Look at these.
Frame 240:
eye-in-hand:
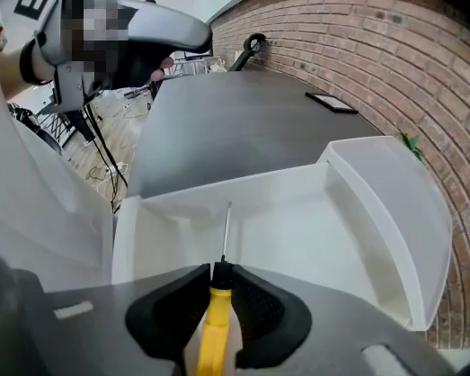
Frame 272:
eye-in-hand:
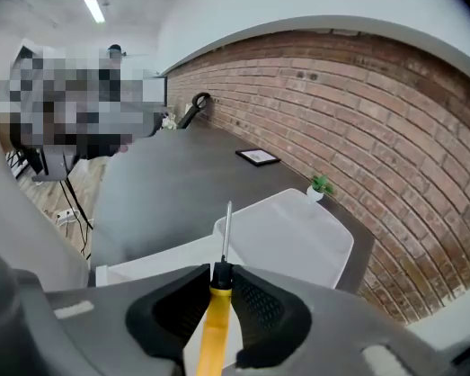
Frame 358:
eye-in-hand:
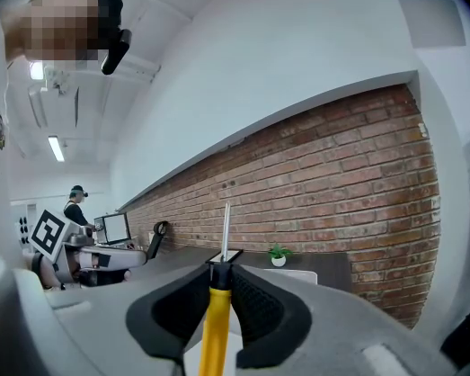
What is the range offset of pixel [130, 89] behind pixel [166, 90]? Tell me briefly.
Relative to pixel [166, 90], pixel [130, 89] is further back by 45.1 centimeters.

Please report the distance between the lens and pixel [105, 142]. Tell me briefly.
Pixel [105, 142] has a depth from the camera of 246.5 centimeters.

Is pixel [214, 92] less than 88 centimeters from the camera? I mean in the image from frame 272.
No

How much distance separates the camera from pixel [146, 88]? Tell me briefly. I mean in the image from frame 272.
The z-distance from the camera to pixel [146, 88] is 150.2 centimeters.

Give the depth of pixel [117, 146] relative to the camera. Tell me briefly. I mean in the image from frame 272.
Judging by eye, pixel [117, 146] is 14.4 centimeters from the camera.

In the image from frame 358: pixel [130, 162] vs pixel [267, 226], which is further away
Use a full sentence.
When pixel [130, 162] and pixel [267, 226] are compared by camera distance, the farther is pixel [130, 162].

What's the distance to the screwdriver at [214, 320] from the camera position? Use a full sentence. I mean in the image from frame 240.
In camera coordinates, the screwdriver at [214, 320] has a depth of 8.4 centimeters.

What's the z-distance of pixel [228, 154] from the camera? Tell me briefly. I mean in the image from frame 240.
Measured from the camera, pixel [228, 154] is 22.5 centimeters away.

